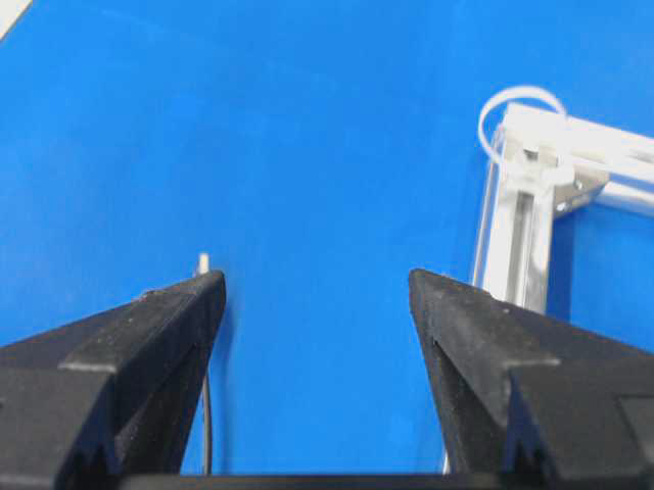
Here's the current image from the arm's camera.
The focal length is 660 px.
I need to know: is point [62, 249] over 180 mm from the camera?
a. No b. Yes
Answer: b
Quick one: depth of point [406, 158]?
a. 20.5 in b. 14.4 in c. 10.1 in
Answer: b
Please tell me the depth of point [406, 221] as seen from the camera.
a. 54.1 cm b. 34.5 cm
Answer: b
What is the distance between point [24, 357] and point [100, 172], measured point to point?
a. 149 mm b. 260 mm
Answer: b
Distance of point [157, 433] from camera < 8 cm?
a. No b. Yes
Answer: a
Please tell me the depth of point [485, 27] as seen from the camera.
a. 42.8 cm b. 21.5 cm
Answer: a
